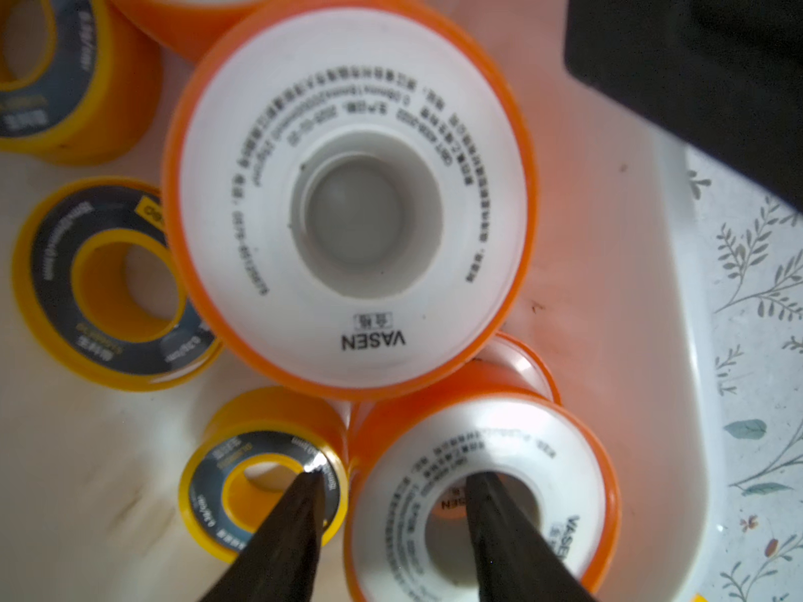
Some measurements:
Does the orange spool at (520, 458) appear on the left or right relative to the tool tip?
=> right
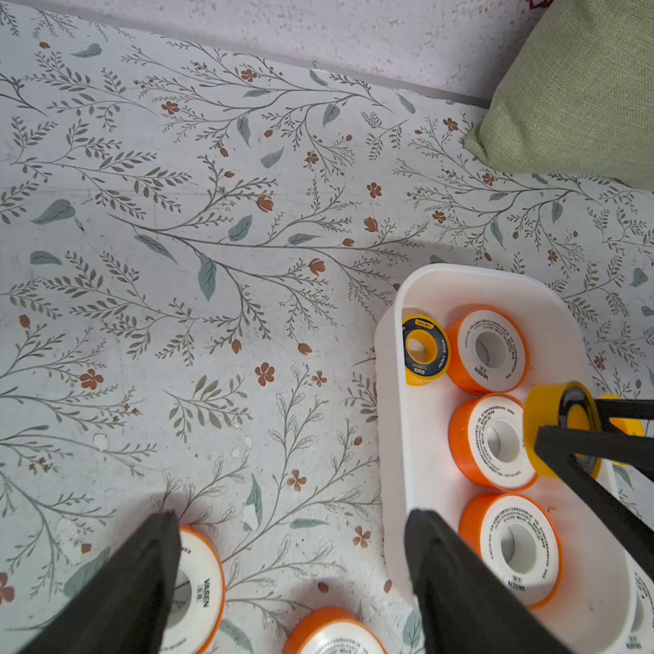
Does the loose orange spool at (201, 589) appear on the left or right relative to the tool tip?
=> left
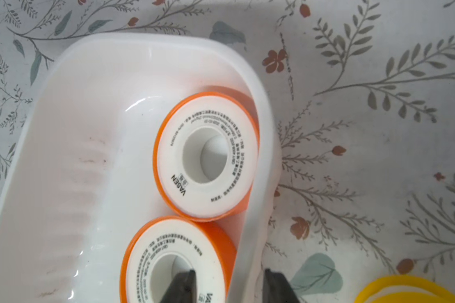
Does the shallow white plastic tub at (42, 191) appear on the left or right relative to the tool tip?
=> left
